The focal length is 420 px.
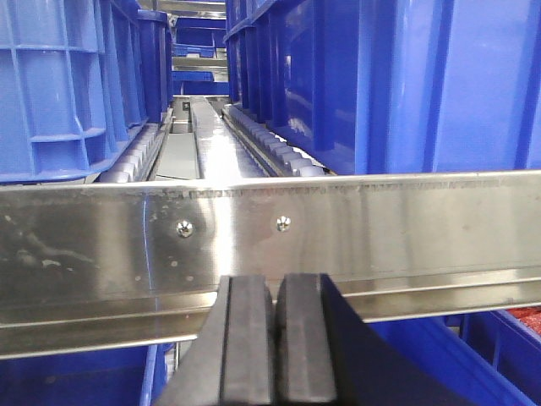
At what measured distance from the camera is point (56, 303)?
230 millimetres

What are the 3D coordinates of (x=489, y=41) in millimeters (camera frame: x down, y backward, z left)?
(-93, -264, -138)

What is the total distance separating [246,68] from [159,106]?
197mm

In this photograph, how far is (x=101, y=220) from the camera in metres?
0.223

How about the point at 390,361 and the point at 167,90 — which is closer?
the point at 390,361

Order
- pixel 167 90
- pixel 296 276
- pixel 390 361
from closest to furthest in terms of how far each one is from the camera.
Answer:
pixel 390 361
pixel 296 276
pixel 167 90

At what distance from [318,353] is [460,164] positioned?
24.1 centimetres

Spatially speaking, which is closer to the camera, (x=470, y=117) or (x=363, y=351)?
(x=363, y=351)

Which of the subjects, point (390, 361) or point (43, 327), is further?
point (43, 327)

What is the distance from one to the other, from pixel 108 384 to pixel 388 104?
0.853 meters

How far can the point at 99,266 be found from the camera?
8.95 inches

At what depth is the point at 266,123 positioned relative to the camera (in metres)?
0.639

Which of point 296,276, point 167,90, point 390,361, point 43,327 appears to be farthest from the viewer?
point 167,90

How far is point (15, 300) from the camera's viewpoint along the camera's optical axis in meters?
0.224

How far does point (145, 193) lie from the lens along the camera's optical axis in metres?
0.225

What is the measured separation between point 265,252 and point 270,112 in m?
0.403

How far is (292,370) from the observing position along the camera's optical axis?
0.076 meters

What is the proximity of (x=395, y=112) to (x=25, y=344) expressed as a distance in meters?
0.254

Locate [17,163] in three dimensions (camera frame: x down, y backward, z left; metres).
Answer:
(-0.016, -0.261, 0.156)

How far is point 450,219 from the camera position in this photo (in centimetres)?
26.5

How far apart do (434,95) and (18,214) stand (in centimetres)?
24.7

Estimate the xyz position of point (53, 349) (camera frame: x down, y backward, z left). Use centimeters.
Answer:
(9.0, -23.5, 12.1)

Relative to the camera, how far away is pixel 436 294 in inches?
10.79
